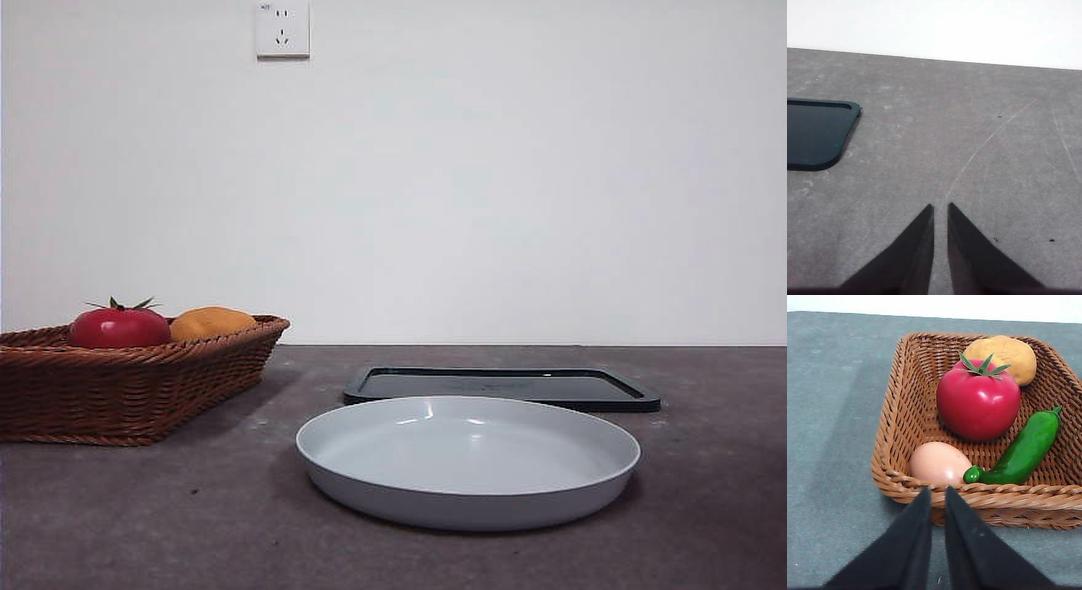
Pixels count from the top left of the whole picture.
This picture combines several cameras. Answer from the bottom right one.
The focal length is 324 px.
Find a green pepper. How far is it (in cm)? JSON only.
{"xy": [1020, 451], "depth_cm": 27.8}
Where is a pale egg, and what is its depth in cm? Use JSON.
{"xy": [939, 463], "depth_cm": 24.1}
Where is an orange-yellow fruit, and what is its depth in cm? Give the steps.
Position in the image: (1006, 357)
Opposite edges: (976, 340), (1035, 371)
Span in pixels = sqrt((1035 - 976)^2 + (371 - 340)^2) = 67 px
Real span ≈ 8.1 cm
Depth = focal length * real span / span in pixels = 324 * 8.1 / 67 = 39.2 cm
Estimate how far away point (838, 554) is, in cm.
23.0
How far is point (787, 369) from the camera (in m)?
0.465
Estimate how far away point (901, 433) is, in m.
0.272
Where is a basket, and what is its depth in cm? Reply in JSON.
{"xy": [898, 404], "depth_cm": 28.5}
